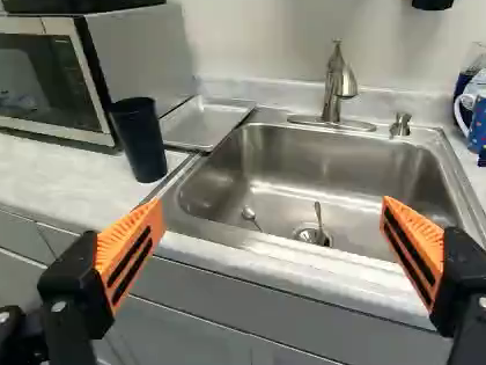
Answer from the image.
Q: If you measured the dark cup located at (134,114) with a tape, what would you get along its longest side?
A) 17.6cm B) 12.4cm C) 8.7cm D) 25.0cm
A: A
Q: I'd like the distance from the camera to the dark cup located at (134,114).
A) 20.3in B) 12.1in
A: A
